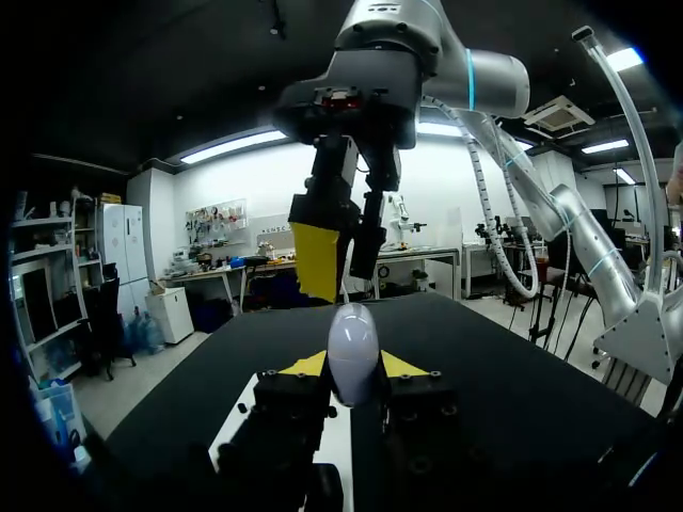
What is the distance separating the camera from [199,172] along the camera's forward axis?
2792mm

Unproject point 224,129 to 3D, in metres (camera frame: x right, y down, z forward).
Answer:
(-1.956, -2.051, 2.422)

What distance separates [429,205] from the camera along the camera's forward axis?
10.020 feet

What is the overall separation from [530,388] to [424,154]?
347.1cm

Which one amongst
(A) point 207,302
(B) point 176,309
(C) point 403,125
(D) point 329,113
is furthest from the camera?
(A) point 207,302

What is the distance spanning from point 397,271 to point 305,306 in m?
1.340

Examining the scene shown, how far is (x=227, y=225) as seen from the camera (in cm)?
290.3

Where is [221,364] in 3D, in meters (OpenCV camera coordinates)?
(-0.267, 0.188, 0.355)

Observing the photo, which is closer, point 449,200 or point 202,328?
point 202,328

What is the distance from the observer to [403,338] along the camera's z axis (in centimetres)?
43.9

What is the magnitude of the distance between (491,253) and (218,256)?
433.7 centimetres

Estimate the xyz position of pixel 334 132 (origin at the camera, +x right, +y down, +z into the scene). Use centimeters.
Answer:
(-1.0, -6.0, 8.7)

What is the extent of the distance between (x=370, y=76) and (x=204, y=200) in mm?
3781

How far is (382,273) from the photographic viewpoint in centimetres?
291.2

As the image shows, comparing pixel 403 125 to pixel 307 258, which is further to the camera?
pixel 403 125

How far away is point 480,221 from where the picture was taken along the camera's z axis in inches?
123.42

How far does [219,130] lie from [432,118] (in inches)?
121.76

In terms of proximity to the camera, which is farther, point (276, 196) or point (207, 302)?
point (276, 196)

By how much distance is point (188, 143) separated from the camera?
234.0 centimetres

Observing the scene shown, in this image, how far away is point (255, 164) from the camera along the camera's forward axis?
113.44 inches

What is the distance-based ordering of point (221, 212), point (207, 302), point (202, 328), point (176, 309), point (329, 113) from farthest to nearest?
point (221, 212) → point (207, 302) → point (202, 328) → point (176, 309) → point (329, 113)

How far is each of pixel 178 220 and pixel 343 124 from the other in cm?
410.9

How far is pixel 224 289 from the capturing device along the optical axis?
2801 millimetres
